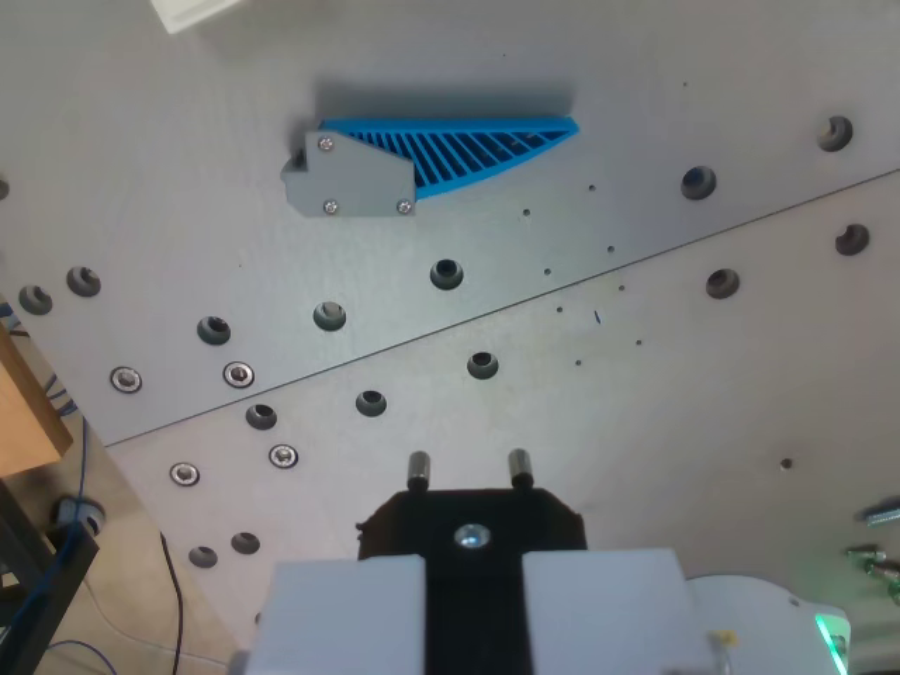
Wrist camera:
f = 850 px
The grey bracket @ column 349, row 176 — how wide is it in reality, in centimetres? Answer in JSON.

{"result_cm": 3.8}

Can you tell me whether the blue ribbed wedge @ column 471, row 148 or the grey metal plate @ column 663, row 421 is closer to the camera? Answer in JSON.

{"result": "blue ribbed wedge"}

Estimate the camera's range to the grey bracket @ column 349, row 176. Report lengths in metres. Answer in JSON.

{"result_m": 0.404}

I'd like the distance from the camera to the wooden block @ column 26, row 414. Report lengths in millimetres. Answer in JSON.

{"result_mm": 506}

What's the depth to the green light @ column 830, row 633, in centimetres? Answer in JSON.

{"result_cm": 59.1}

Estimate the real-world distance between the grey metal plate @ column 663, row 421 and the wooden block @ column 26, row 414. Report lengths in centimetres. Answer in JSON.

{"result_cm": 37.8}

